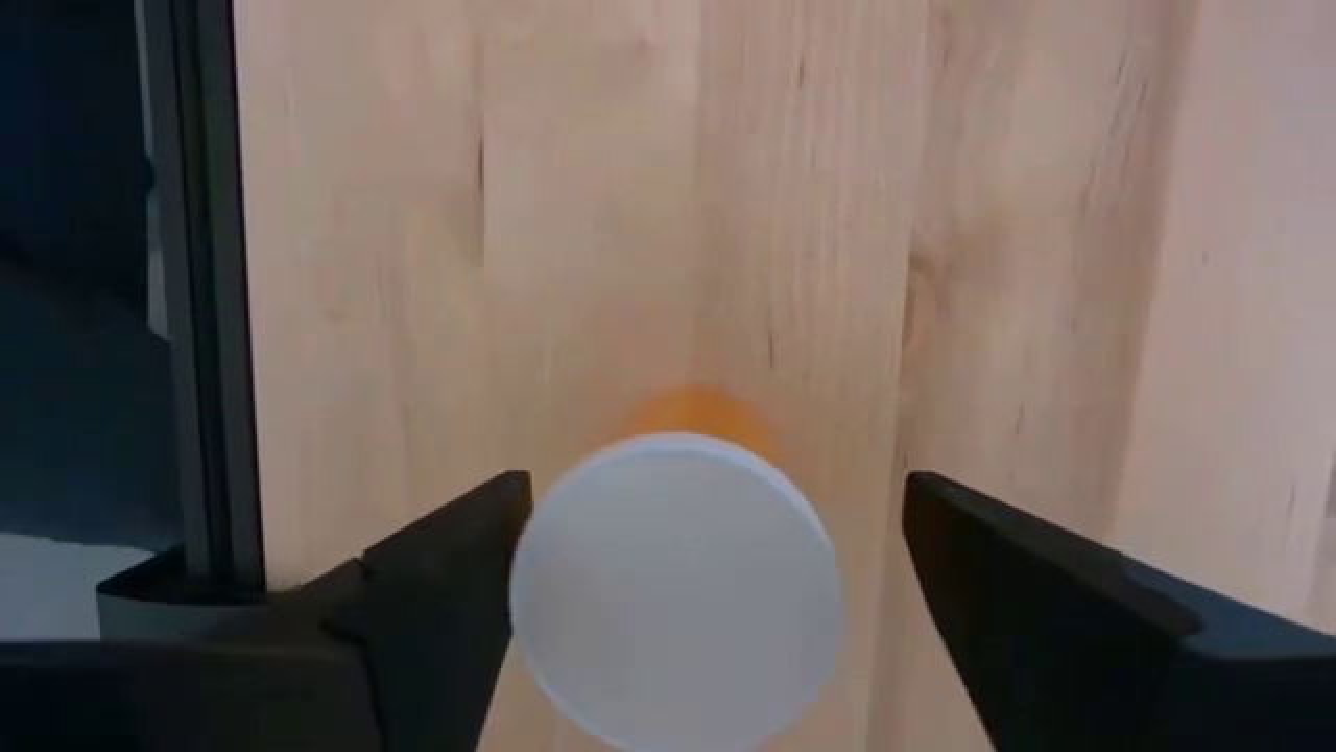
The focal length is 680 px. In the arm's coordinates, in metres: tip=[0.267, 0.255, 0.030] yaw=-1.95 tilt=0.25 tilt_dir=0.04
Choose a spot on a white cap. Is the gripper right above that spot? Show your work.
White cap: at (679, 606)
Where the gripper would land: (729, 492)
Error right in the picture ~ -0.006 m
Error up in the picture ~ -0.004 m
Picture right, in the arm's axes = (cos(yaw), sin(yaw)) = (cos(-1.95), sin(-1.95)) = (-0.370, -0.929)
Picture up, in the arm's axes = (-sin(yaw), cos(yaw)) = (0.929, -0.370)
Move = error right * picture right + error up * picture up = -0.006 * (-0.370, -0.929) + (-0.004) * (0.929, -0.370) = (-0.001, 0.007) m
Target = tip + move = (0.267, 0.255) + (-0.001, 0.007) = (0.266, 0.262) m
Length of the move = sqrt((-0.001)**2 + 0.007**2) = 0.007 m
Lined up (within 0.02 m)? 0.007 < 0.02, so yes
